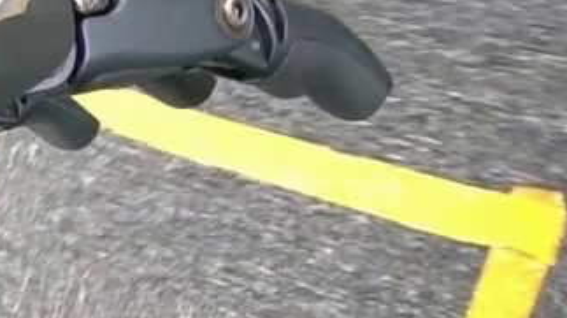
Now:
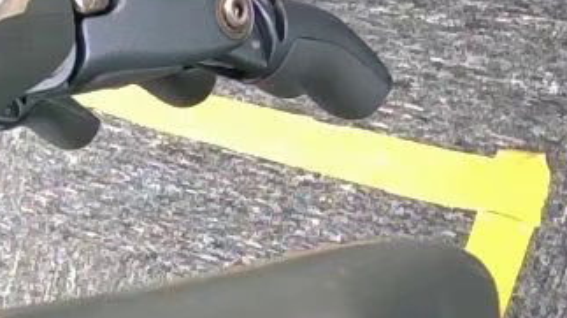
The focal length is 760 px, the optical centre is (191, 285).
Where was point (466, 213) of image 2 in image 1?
[479, 248]
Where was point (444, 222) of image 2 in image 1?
[458, 256]
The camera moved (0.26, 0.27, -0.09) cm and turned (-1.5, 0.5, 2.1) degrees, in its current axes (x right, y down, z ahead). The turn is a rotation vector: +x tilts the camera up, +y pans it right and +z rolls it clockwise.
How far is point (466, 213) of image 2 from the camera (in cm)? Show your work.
Match in image 1: (479, 248)
Lens distortion: small
Without the rotation = (479, 248) rotated by (1.5, -0.5, -2.1) degrees = (470, 218)
Parallax in y = 218 - 213 = 5 px, too small to triangulate
Depth by eye ≈ 44.1 cm
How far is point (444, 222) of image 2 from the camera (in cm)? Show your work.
Match in image 1: (458, 256)
Lens distortion: small
Without the rotation = (458, 256) rotated by (1.5, -0.5, -2.1) degrees = (449, 227)
Parallax in x = 449 - 444 = 5 px, too small to triangulate
Depth by eye ≈ 44.6 cm
